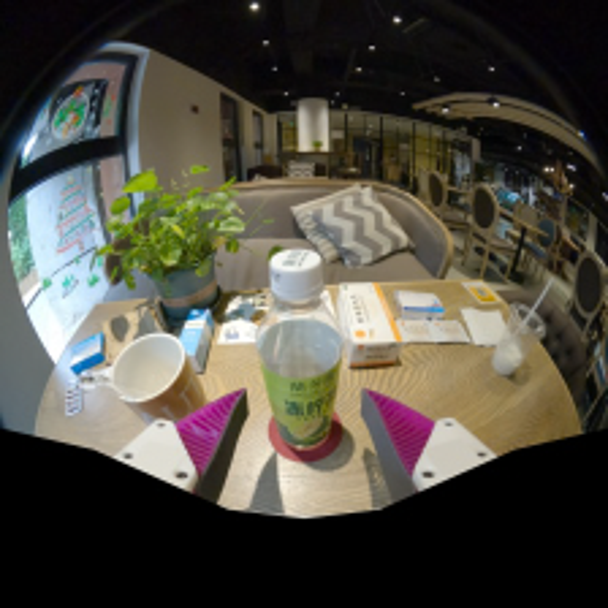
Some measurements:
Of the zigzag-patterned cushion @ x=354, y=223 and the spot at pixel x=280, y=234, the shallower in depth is the zigzag-patterned cushion @ x=354, y=223.
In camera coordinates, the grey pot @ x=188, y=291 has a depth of 385 mm.
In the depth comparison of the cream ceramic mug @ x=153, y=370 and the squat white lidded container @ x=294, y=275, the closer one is the squat white lidded container.
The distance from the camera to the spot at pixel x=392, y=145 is 4767 mm.
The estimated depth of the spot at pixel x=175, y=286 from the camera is 364 mm.
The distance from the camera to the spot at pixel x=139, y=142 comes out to 1042 mm.
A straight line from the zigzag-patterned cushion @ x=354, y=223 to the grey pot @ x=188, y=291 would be 908 mm long.
